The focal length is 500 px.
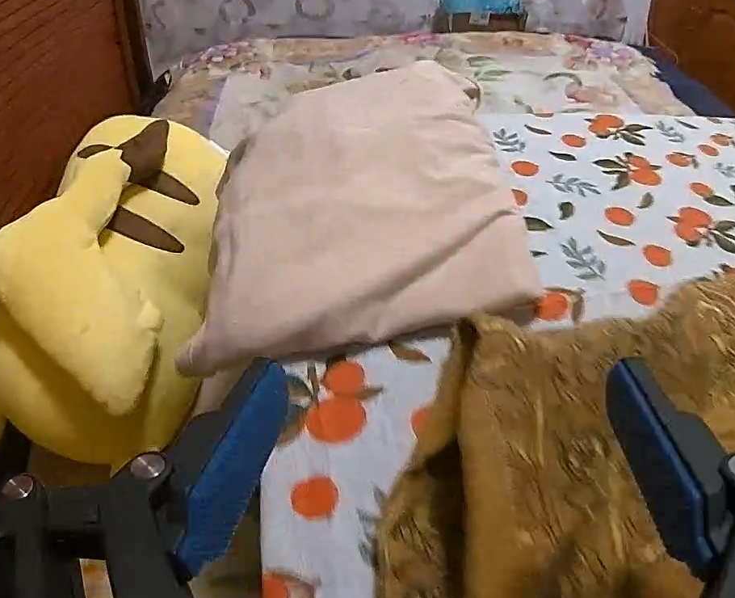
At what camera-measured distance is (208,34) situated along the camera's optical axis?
179.4 centimetres

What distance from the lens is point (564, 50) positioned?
116.6 centimetres

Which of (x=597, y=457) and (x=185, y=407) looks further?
(x=185, y=407)

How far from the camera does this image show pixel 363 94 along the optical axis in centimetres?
32.6

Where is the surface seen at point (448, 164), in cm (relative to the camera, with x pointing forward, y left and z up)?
(28.0, -4.6, 7.8)

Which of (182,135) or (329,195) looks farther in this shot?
(182,135)

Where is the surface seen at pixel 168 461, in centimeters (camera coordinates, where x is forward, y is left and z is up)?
(8.0, 3.5, -2.9)

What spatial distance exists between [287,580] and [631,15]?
96.37 inches

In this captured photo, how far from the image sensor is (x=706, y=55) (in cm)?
147.9

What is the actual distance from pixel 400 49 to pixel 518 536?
4.095ft

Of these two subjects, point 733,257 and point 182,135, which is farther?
point 182,135

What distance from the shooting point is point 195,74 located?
1.060m

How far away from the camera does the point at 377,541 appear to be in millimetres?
174

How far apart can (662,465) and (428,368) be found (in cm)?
15.4

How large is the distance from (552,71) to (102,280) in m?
1.091

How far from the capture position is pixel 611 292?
0.244 metres

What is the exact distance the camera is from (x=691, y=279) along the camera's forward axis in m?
0.246

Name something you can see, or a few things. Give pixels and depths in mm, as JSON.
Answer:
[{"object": "yellow plush toy", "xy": [87, 295], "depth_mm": 351}, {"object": "orange-print sheet", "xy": [685, 198], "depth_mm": 298}, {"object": "beige pillow", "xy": [362, 214], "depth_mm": 261}]
